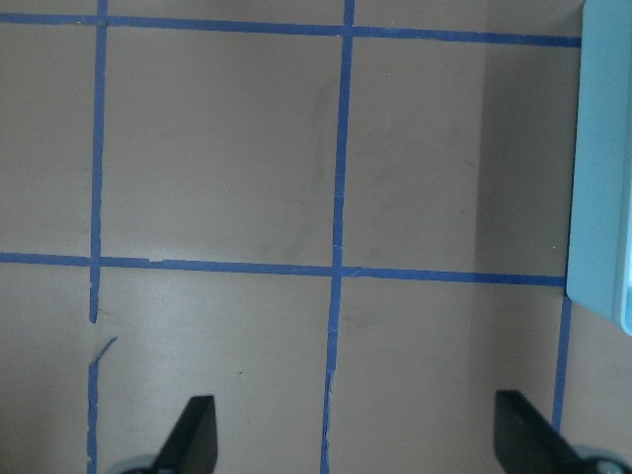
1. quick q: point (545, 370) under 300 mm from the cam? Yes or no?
no
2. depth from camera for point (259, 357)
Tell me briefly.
476 mm.
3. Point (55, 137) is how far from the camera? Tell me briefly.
Looks like 460 mm.
